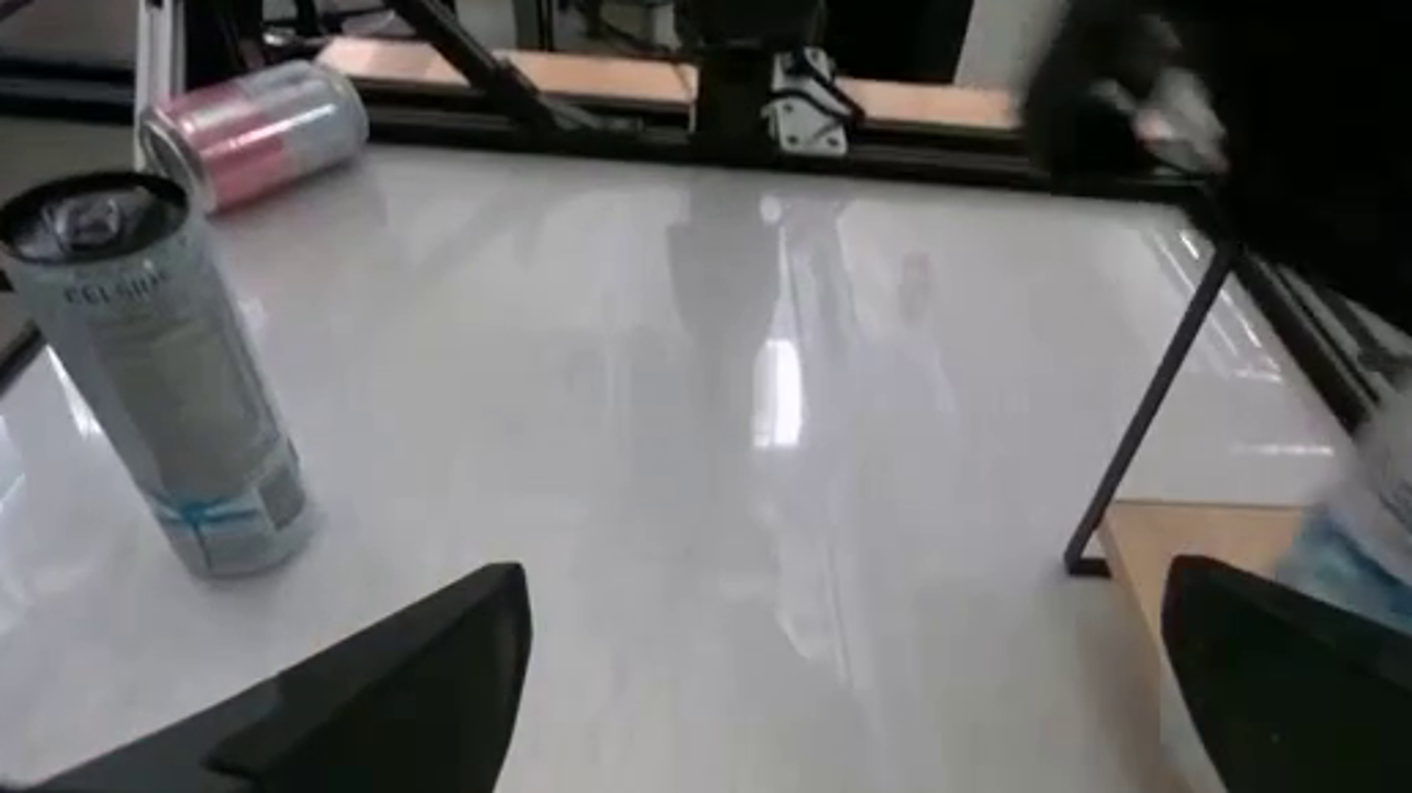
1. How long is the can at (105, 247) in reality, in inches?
Approx. 6.4 inches
